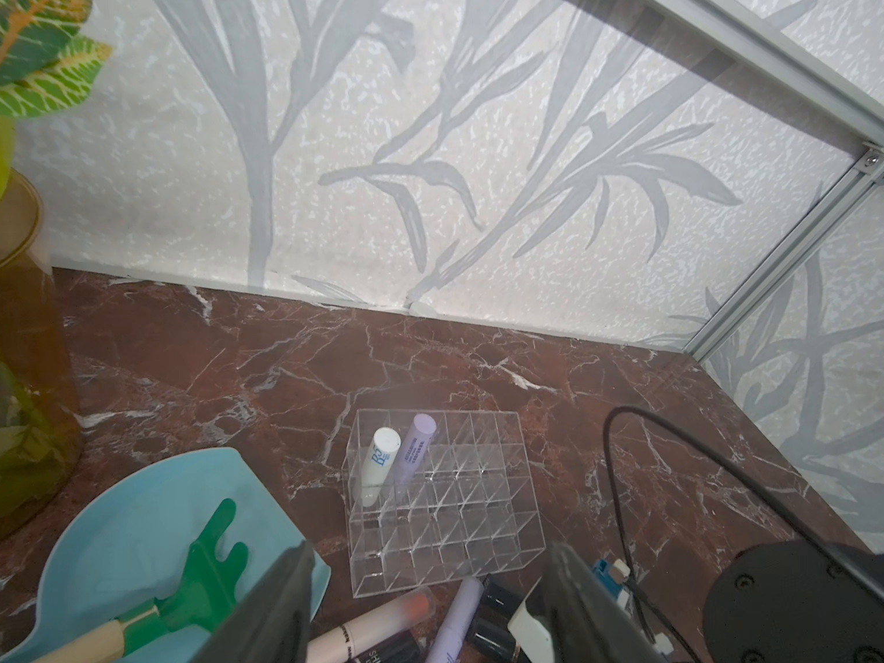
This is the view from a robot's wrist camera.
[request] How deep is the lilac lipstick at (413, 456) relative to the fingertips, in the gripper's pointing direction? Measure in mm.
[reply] Roughly 148 millimetres.
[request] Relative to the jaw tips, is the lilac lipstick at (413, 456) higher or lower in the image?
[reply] In the image, the lilac lipstick at (413, 456) appears higher than the jaw tips.
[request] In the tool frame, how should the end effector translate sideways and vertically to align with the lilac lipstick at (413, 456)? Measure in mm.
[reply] The gripper should go 9 millimetres to the left and 100 millimetres down.
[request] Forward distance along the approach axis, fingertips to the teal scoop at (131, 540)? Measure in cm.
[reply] 10.6 centimetres more.
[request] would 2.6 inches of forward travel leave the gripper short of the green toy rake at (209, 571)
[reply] Yes
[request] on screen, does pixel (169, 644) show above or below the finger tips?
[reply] Pixel (169, 644) appears below the finger tips in the photo.
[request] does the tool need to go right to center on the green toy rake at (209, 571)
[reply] No
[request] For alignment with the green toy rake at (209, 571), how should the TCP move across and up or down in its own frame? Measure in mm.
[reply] To line the gripper up with the green toy rake at (209, 571) in its own frame, it should move 135 millimetres to the left and 139 millimetres down.
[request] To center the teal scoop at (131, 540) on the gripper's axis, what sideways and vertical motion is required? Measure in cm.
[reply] To line the gripper up with the teal scoop at (131, 540) in its own frame, it should move 18.8 centimetres to the left and 12.8 centimetres down.
